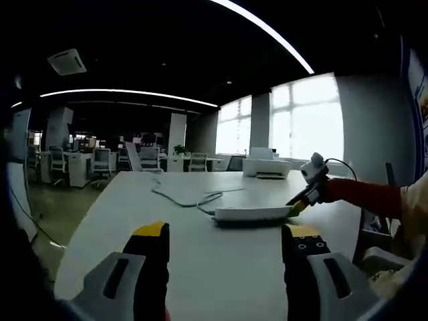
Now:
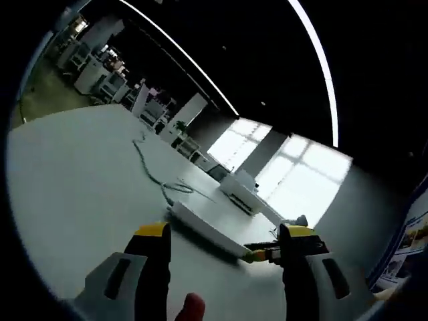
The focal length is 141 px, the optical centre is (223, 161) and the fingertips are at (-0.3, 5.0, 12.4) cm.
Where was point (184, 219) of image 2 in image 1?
[229, 217]
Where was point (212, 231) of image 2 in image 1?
[256, 211]
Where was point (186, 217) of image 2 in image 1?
[229, 215]
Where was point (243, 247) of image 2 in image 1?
[286, 206]
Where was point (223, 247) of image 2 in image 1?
[270, 217]
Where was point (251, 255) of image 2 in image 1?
[293, 209]
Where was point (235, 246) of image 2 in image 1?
[279, 210]
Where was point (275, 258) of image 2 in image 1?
[313, 200]
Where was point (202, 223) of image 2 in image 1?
[243, 210]
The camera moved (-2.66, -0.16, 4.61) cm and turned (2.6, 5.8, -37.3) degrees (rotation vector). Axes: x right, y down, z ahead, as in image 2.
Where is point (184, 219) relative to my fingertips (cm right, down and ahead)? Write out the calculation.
Match in image 1: (229, 217)
Lens distortion: small
Without the rotation = (229, 217) rotated by (-2.6, -5.8, 37.3) degrees = (177, 212)
Disparity in x = 177 − 184 = -7 px, too small to triangulate
Depth by eye ≈ 24.0 cm
Right of the camera ≈ -7.1 cm
Down from the camera ≈ 10.9 cm
Offset = (right, down, depth) − fingertips = (-7.1, 10.9, 24.0) − (-0.3, 5.0, 12.4) = (-6.8, 5.9, 11.6) cm
Is that point where the fingertips would close? no
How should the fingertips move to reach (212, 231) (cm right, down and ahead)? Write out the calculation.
Match in image 1: (256, 211)
Lens distortion: small
Without the rotation = (256, 211) rotated by (-2.6, -5.8, 37.3) degrees = (203, 223)
Disparity in x = 203 − 212 = -9 px, too small to triangulate
Depth by eye ≈ 24.9 cm
Right of the camera ≈ -2.0 cm
Down from the camera ≈ 13.7 cm
Offset = (right, down, depth) − fingertips = (-2.0, 13.7, 24.9) − (-0.3, 5.0, 12.4) = (-1.7, 8.7, 12.5) cm
Is that point where the fingertips would close? no
